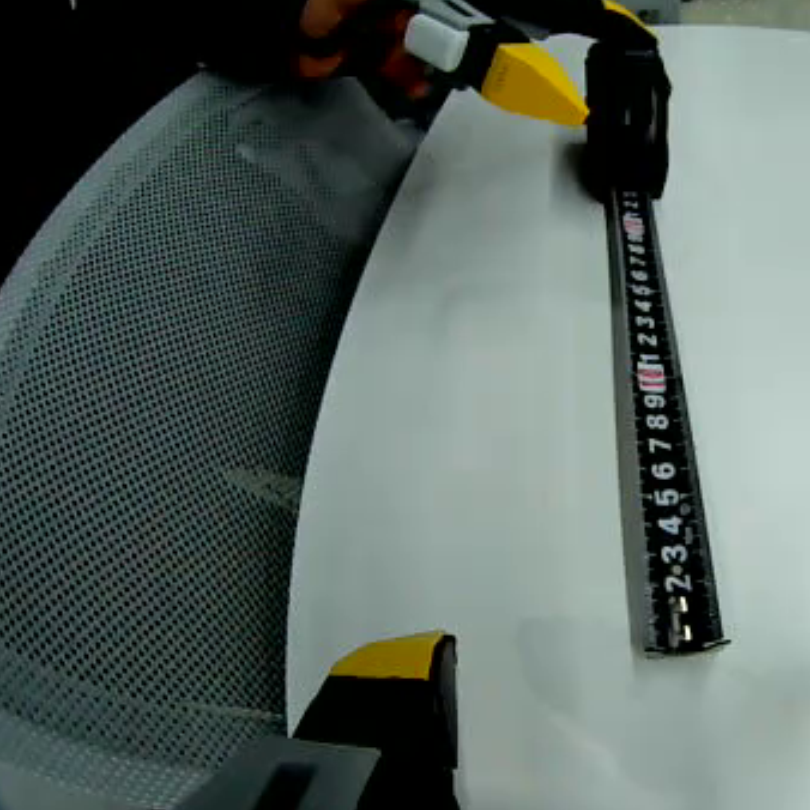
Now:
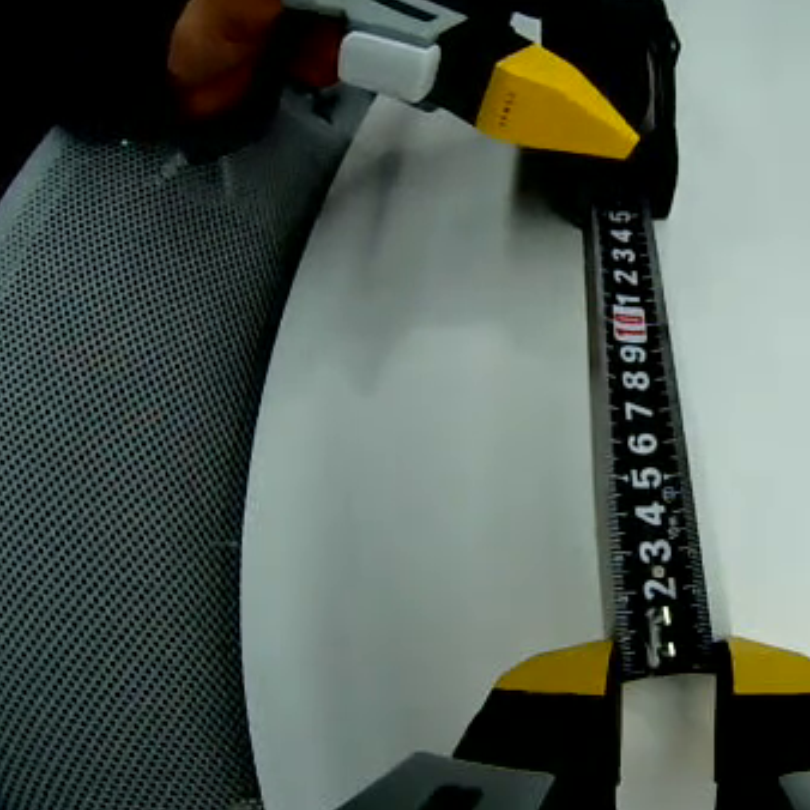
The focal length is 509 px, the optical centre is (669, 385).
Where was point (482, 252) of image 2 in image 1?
[542, 209]
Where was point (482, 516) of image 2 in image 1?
[539, 349]
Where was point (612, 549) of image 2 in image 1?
[631, 348]
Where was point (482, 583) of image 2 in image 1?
[535, 389]
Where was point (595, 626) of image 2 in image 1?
[614, 411]
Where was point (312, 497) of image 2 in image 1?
[403, 349]
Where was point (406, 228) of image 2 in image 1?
[483, 195]
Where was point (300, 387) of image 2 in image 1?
[398, 285]
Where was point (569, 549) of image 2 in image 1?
[599, 366]
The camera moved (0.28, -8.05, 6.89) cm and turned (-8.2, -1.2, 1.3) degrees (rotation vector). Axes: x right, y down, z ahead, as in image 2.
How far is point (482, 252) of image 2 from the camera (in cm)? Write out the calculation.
Same point in image 1: (542, 209)
Lens distortion: too large to triangulate
Depth by eye ≈ 17.4 cm
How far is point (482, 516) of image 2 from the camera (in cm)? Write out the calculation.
Same point in image 1: (539, 349)
Lens distortion: too large to triangulate
Depth by eye ≈ 13.5 cm
